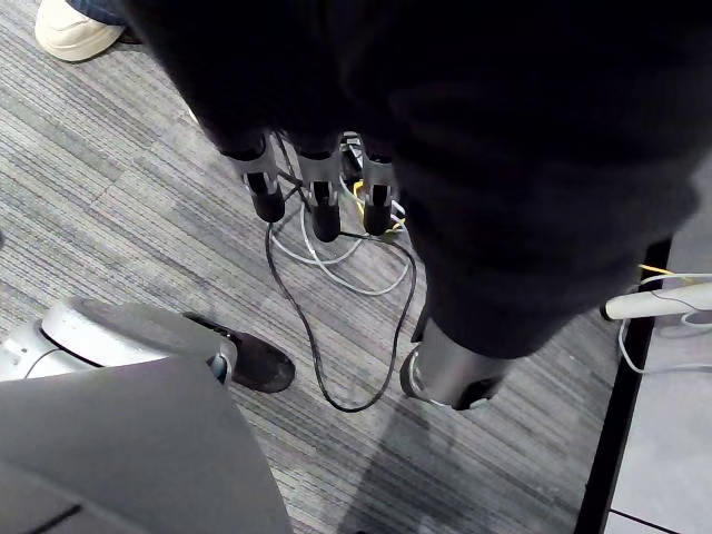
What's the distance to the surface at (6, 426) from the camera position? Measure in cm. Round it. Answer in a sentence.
The distance between the lens and the surface at (6, 426) is 8 centimeters.
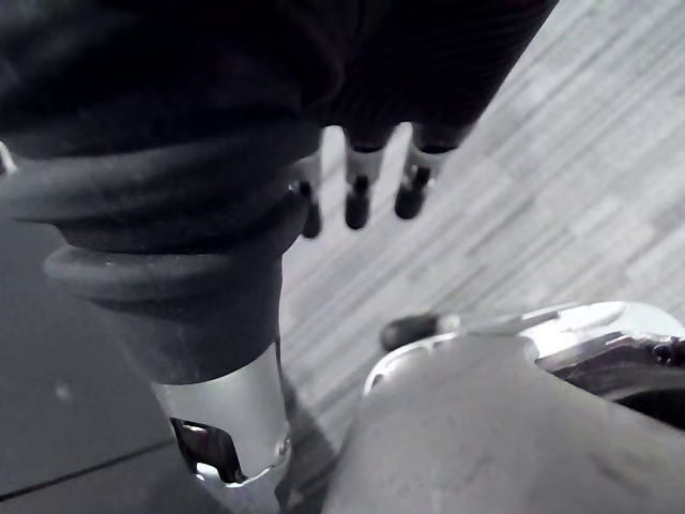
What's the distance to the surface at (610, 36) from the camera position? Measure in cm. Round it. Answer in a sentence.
The distance between the lens and the surface at (610, 36) is 52 centimeters.
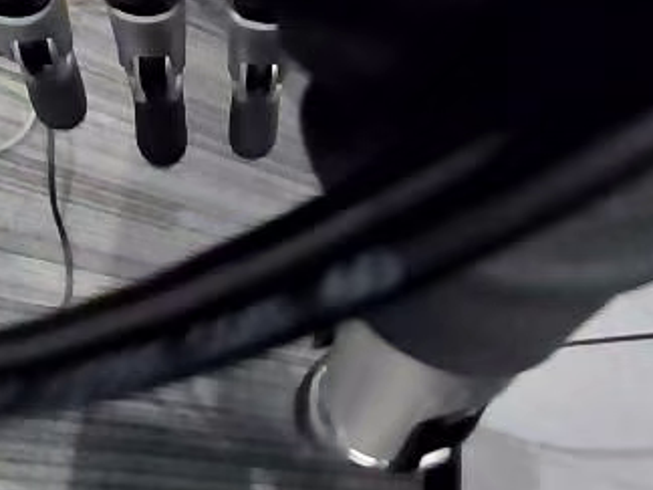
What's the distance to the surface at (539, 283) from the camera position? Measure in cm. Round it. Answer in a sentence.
The distance between the lens and the surface at (539, 283) is 8 centimeters.
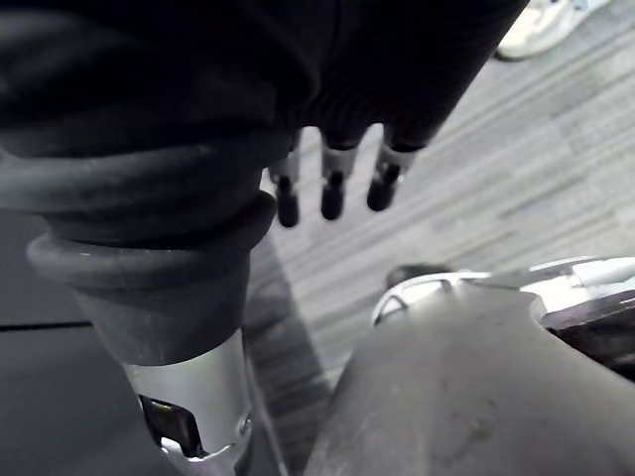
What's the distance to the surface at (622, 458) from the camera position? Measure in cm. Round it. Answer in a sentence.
The distance between the lens and the surface at (622, 458) is 6 centimeters.
